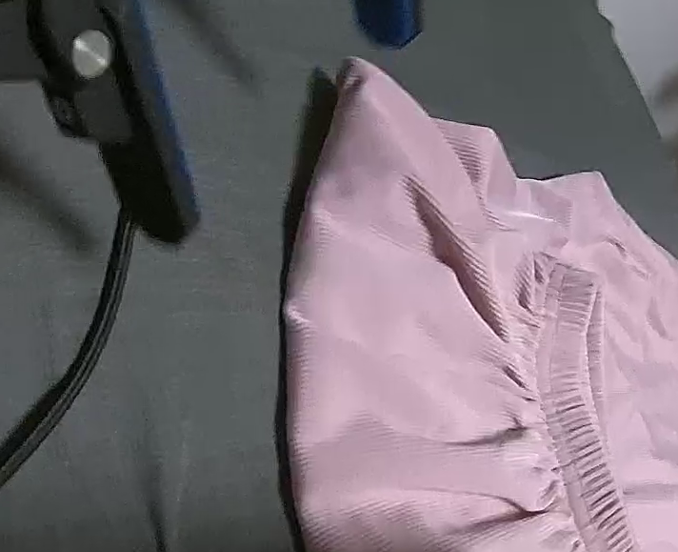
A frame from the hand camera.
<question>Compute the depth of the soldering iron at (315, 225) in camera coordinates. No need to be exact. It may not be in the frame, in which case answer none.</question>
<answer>none</answer>
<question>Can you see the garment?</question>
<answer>yes</answer>
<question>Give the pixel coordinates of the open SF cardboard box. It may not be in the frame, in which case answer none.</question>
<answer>none</answer>
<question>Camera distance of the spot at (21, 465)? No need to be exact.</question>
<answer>about 118 millimetres</answer>
